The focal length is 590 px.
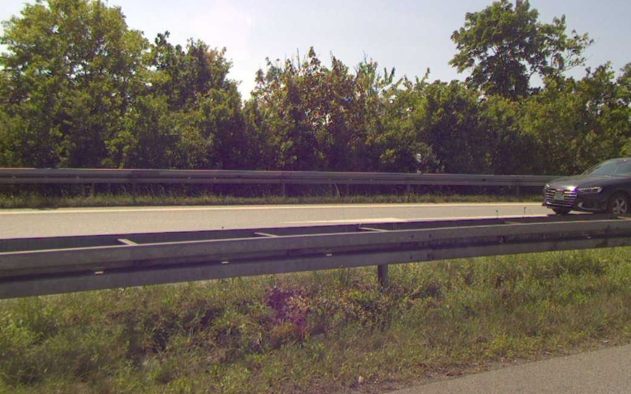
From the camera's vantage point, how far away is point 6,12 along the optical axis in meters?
20.0

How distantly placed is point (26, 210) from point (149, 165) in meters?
3.51

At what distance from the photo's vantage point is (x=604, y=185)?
566 inches

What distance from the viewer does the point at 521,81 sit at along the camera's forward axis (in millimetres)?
29636

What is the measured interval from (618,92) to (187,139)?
21.7 meters

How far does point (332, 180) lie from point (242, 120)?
3.48m

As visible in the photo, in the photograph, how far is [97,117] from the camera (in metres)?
16.0

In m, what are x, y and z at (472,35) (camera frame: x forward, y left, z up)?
(29.81, -7.83, 7.82)

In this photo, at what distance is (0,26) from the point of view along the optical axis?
1852 centimetres

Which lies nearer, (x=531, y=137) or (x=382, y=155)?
(x=382, y=155)

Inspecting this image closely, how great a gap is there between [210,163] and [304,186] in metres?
3.19

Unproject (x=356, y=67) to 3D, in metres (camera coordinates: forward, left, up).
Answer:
(24.47, -1.68, 5.19)

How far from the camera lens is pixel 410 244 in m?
5.79

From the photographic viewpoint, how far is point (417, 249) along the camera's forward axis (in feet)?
19.1

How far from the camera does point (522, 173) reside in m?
19.3

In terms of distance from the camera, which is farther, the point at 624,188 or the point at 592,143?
the point at 592,143

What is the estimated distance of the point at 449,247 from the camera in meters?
6.02

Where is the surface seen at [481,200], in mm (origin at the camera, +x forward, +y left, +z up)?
(16769, -4550, -77)

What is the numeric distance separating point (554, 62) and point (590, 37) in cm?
199

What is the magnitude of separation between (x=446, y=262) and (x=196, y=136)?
11.9 m

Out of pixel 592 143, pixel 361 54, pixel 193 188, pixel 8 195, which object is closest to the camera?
pixel 8 195

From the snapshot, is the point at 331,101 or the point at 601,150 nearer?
the point at 331,101

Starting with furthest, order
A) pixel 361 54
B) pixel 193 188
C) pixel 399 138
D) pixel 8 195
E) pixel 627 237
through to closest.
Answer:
pixel 361 54 → pixel 399 138 → pixel 193 188 → pixel 8 195 → pixel 627 237
